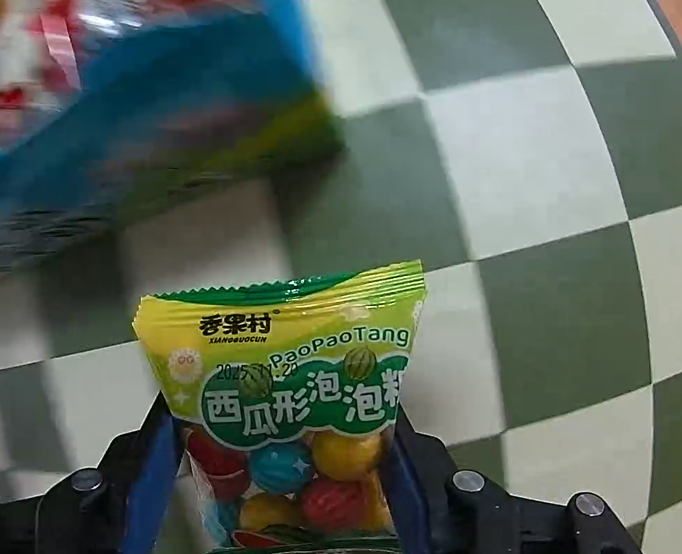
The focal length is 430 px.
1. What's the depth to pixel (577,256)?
about 131 millimeters
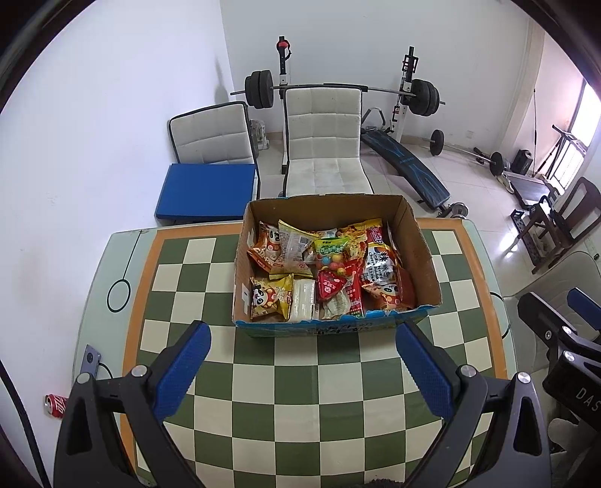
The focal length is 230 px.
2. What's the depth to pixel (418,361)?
about 85 millimeters
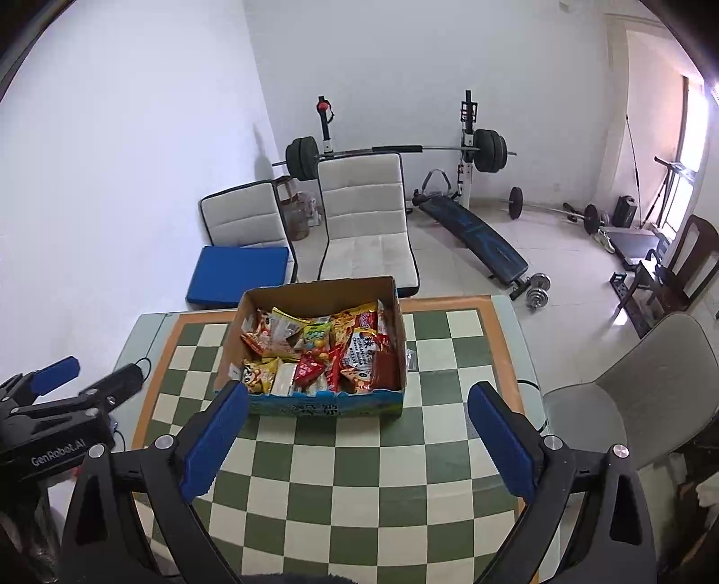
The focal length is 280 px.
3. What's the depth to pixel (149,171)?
about 808 millimeters
